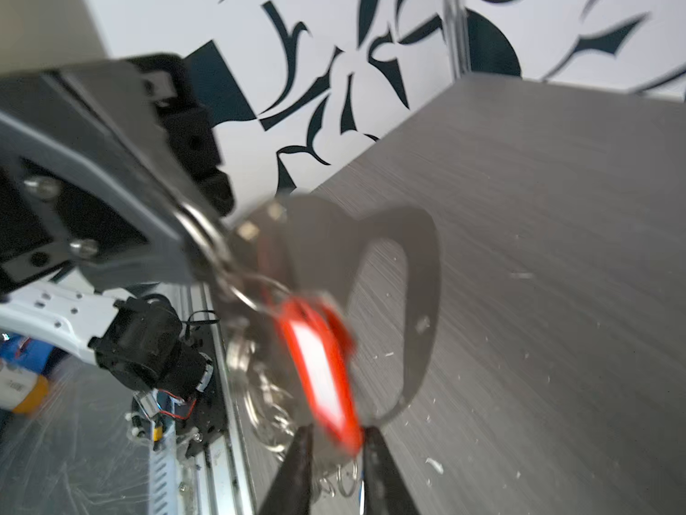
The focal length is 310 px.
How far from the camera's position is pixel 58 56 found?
110 mm

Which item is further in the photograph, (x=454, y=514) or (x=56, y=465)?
(x=56, y=465)

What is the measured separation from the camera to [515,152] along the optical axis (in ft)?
1.612

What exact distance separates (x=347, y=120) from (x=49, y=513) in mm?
793

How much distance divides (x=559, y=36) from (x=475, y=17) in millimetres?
190

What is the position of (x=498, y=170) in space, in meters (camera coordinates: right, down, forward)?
(0.241, -0.125, 0.480)

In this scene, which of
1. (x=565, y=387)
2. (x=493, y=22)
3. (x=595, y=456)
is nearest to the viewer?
(x=595, y=456)

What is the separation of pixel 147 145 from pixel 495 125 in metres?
0.604

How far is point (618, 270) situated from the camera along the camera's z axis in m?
0.319

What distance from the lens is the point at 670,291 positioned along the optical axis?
0.289m

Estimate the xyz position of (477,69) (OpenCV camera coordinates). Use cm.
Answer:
(31.0, -40.5, 72.1)

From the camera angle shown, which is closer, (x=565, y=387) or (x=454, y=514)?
(x=454, y=514)

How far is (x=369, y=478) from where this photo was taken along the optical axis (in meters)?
0.071

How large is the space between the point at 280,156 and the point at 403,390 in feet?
1.730

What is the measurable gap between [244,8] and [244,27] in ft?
0.081

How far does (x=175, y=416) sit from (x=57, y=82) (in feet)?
1.356

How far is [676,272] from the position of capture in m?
0.298

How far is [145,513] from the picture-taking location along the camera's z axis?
13.47 inches

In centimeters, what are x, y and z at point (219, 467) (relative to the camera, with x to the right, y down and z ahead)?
(-14.5, 23.0, 34.8)

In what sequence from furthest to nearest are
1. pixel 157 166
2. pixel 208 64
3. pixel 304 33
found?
pixel 304 33 > pixel 208 64 > pixel 157 166

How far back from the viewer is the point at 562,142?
1.526ft

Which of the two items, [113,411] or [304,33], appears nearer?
[113,411]

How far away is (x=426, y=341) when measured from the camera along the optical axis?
349 mm
